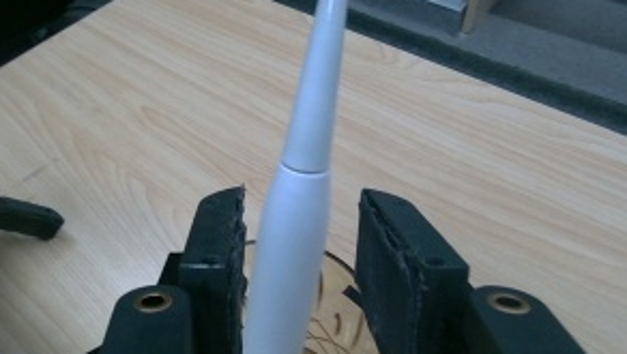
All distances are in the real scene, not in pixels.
<question>Straight-line distance, point (327, 189) to point (295, 316)? Roughly is fine. Spell it out.</question>
<answer>Two inches</answer>
<question>How far from the camera would you say point (327, 189) is? Roughly is fine. Spell it out.</question>
<answer>Six inches</answer>
<question>How far away does point (509, 307) sit from the point where this was shot? Roughly is fine. Spell it out.</question>
<answer>Three inches</answer>
<question>Point (591, 237) farther than point (295, 316) by? Roughly is fine. Spell it out.</question>
<answer>Five inches</answer>
<question>Compare the depth of point (303, 215) and point (378, 91). Which is farther?</question>
<answer>Point (378, 91)</answer>
<question>Measure the straight-line distance from point (591, 237) to point (243, 67). Roughly is fine. Spell it out.</question>
<answer>Eleven inches</answer>
